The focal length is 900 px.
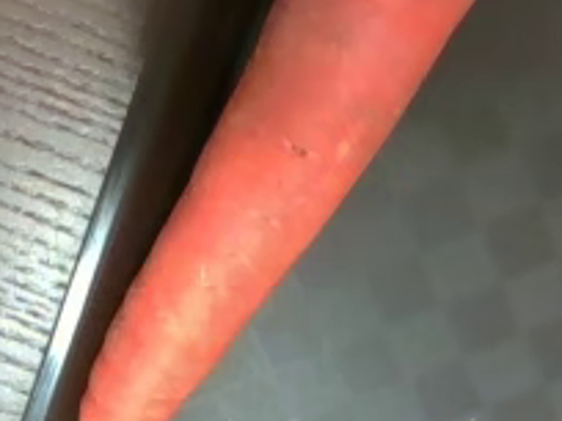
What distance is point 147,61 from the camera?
172 millimetres

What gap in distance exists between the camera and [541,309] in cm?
18.4

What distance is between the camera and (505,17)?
0.552 feet

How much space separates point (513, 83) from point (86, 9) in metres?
0.083

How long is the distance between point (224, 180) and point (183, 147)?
0.026 m

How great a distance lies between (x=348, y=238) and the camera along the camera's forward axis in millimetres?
182

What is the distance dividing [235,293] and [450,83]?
0.188 ft

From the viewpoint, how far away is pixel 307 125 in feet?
0.479

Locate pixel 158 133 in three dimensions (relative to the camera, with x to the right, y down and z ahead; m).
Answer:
(-0.024, -0.015, 0.175)

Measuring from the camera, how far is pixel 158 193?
17.8 centimetres

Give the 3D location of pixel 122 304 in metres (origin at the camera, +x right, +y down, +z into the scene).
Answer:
(-0.033, 0.019, 0.184)

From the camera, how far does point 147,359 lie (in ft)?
0.545

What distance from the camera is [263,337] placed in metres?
0.189

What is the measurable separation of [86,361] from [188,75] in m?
0.064

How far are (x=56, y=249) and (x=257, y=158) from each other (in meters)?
0.057

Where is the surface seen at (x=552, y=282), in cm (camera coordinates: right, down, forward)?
(5.4, 1.4, 18.2)

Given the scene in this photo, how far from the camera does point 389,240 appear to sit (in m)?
0.182
